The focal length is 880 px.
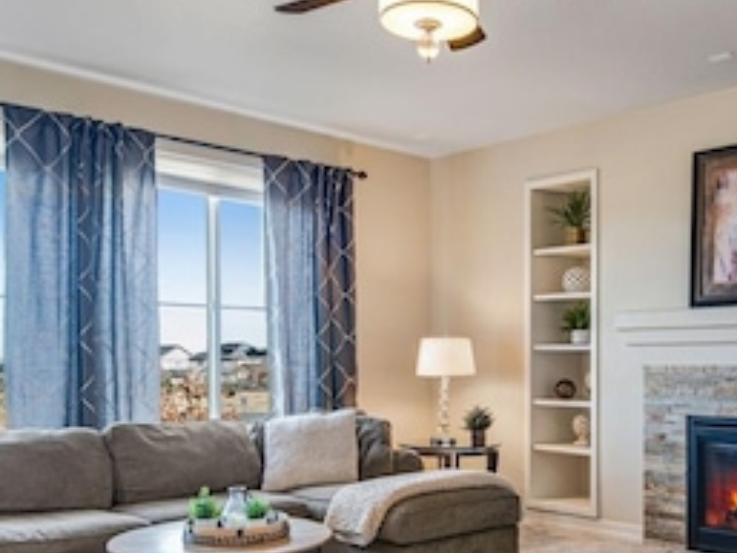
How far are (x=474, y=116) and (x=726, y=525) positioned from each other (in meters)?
3.06

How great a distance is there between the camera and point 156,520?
4.27m

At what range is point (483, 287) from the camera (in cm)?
662

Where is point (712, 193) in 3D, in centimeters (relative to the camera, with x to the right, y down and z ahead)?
(207, -49, 511)

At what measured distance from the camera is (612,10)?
404 cm

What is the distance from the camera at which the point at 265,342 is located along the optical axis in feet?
20.0

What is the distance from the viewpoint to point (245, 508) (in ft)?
11.3

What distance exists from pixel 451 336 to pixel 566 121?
185cm

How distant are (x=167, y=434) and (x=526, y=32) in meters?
2.85

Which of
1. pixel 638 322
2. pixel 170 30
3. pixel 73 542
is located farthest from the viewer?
pixel 638 322

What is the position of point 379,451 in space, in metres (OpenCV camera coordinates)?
(0.09, 1.08, 5.36)

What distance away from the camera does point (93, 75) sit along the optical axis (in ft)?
17.5

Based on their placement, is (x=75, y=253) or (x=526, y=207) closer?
(x=75, y=253)

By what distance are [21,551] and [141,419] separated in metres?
1.53

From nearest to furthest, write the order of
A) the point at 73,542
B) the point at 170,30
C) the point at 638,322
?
the point at 73,542 < the point at 170,30 < the point at 638,322

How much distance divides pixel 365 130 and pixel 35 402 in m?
2.85

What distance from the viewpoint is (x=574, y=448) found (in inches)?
233

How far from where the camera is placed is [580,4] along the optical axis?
3.99 meters

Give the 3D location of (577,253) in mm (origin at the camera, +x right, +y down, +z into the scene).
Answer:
(1479, -154, 6054)

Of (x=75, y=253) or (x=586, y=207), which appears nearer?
(x=75, y=253)

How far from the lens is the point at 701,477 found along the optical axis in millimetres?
5058

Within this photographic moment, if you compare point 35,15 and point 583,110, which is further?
point 583,110

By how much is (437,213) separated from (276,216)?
1.47 meters
